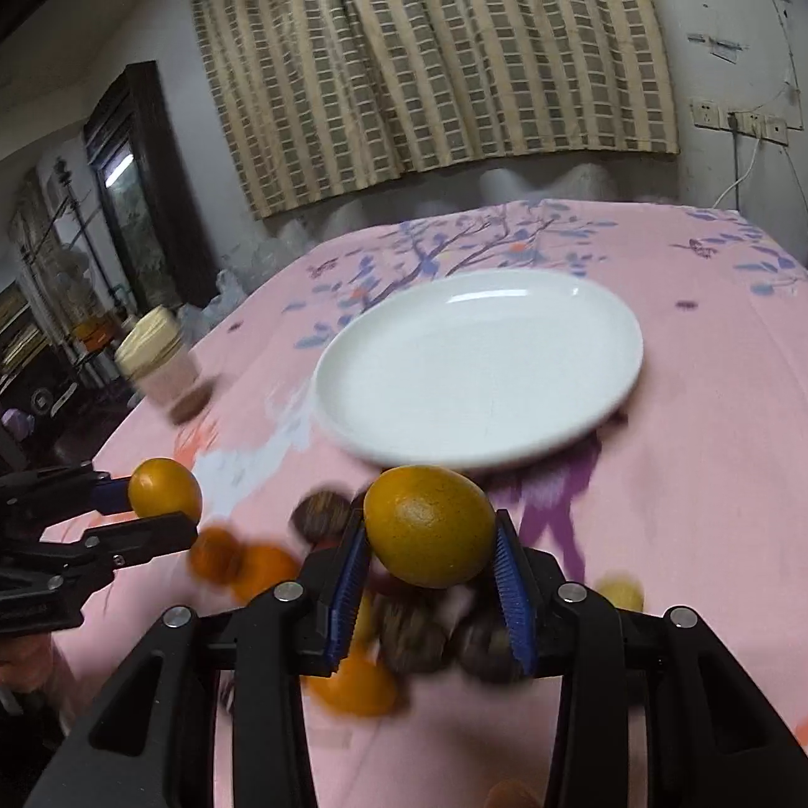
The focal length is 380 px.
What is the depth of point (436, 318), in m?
0.369
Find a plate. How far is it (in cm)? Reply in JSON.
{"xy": [486, 368], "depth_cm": 29.7}
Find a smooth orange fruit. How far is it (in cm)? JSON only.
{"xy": [431, 523], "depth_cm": 10.0}
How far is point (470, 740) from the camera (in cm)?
11.9
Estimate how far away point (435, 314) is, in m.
0.371
